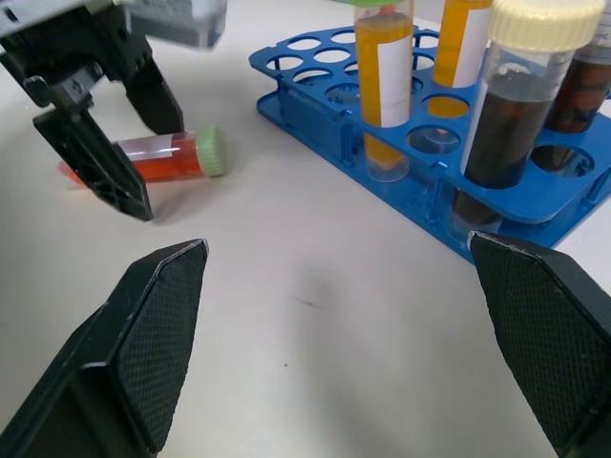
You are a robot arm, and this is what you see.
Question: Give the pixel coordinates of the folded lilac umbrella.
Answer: I don't see a folded lilac umbrella.

Question: How far is the rack at (315, 96) from me, looking through this camera?
Answer: About 9.8 in.

Question: Say the depth of the spot at pixel (320, 441).
Answer: About 5.9 in.

Question: Guess how far the spot at pixel (159, 154) is from the lens.
Answer: About 9.7 in.

